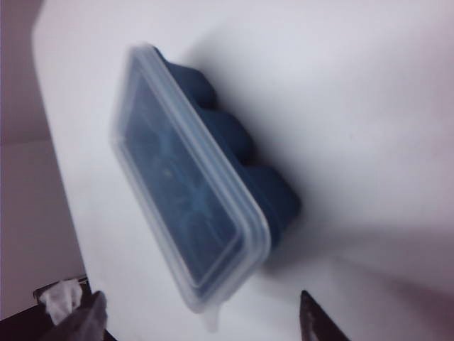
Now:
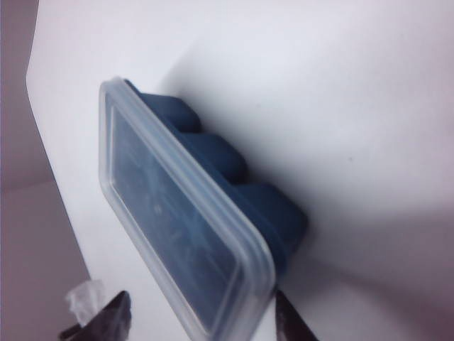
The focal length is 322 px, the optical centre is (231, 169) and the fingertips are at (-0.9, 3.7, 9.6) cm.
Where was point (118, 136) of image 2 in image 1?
[138, 99]
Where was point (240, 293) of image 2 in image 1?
[235, 258]
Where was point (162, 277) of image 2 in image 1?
[161, 234]
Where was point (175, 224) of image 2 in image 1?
[182, 190]
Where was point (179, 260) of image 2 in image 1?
[180, 222]
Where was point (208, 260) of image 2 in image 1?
[208, 225]
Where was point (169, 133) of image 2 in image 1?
[190, 105]
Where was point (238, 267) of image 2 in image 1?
[238, 237]
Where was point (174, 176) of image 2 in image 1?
[190, 147]
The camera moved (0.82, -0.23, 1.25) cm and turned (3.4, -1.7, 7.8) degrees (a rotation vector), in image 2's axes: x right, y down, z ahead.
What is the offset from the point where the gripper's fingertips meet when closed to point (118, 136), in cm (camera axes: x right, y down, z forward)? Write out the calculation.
Same point in image 1: (138, 99)
Lens distortion: small
With the camera's turn undone = (138, 99) rotated by (-3.4, 1.7, -7.8) degrees = (142, 132)
Shift in x = 142 - 118 = 24 px
Pixels from centre = 142 - 231 = -89 px
Depth = (focal length * move right - pixels from centre * move ahead) / shift = (322 * 0.82 - (-89) * 1.25) / 24 = (264.04 - (-111.25)) / 24 = 375.29 / 24 = 15.6 cm
Right of the camera = (x - centre x) * depth / focal length = (118 - 231) * 15.6 / 322 = -5.5 cm
Down from the camera = (y - centre y) * depth / focal length = (136 - 169) * 15.6 / 322 = -1.6 cm
From the fingertips = (right, down, depth) - fingertips = (-5.5, -1.6, 15.6) - (-0.9, 3.7, 9.6) = (-4.6, -5.3, 6.0) cm
Is that point where the fingertips would close? no
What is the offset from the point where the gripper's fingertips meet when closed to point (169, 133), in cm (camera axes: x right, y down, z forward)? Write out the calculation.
Same point in image 1: (190, 105)
Lens distortion: small
With the camera's turn undone = (190, 105) rotated by (-3.4, 1.7, -7.8) degrees = (193, 130)
Shift in x = 193 - 169 = 24 px
Pixels from centre = 193 - 231 = -38 px
Depth = (focal length * move right - pixels from centre * move ahead) / shift = (322 * 0.82 - (-38) * 1.25) / 24 = (264.04 - (-47.5)) / 24 = 311.54 / 24 = 13.0 cm
Right of the camera = (x - centre x) * depth / focal length = (169 - 231) * 13.0 / 322 = -2.5 cm
Down from the camera = (y - centre y) * depth / focal length = (133 - 169) * 13.0 / 322 = -1.5 cm
From the fingertips = (right, down, depth) - fingertips = (-2.5, -1.5, 13.0) - (-0.9, 3.7, 9.6) = (-1.6, -5.2, 3.4) cm
Is that point where the fingertips would close? no
